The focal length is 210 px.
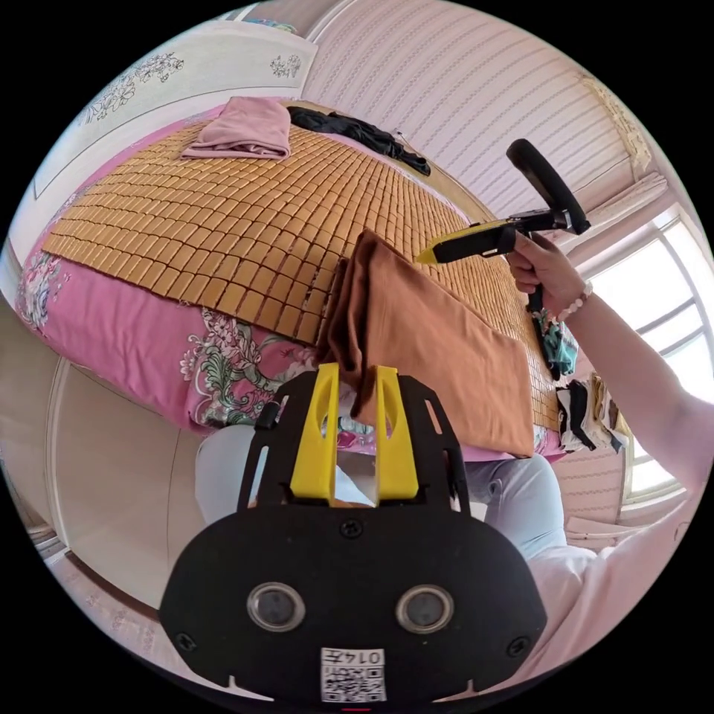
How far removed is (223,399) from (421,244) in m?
0.514

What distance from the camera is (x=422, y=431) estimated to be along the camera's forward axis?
0.081 meters

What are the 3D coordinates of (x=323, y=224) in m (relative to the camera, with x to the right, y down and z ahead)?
(-0.063, -0.239, 0.308)

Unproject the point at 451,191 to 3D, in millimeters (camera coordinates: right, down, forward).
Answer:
(529, -1002, 896)

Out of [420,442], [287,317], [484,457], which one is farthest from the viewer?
[484,457]

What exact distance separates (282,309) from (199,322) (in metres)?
0.096

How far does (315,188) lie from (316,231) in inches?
6.43

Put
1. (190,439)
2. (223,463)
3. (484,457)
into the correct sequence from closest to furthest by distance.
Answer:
(223,463), (484,457), (190,439)

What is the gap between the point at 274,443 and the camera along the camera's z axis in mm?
73

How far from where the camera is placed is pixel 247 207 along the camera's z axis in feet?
0.812

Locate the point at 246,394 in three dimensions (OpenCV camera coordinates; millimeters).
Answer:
(-121, 32, 203)

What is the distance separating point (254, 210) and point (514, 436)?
608 millimetres

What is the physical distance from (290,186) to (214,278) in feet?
0.923

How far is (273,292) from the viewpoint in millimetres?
232

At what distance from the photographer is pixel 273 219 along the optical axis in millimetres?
262

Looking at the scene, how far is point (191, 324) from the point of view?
0.180m

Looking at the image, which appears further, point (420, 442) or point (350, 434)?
point (350, 434)

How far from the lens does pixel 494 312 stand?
541 millimetres

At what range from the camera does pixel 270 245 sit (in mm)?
247

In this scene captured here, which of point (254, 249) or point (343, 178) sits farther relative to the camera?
point (343, 178)

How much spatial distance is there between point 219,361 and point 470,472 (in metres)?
0.679

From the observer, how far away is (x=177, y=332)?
171 mm

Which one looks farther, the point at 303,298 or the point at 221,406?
the point at 303,298
